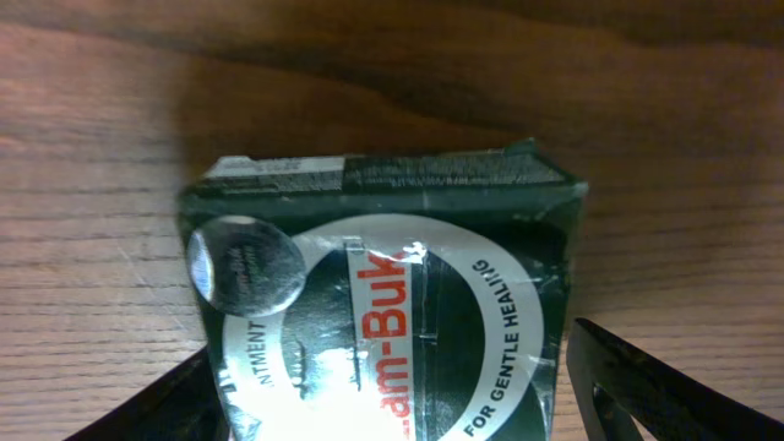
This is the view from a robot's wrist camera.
Operator: What's the spacing between the jaw tips and the dark green Zam-Buk box located at column 380, row 263 (inches)?
Robot: 1.8 inches
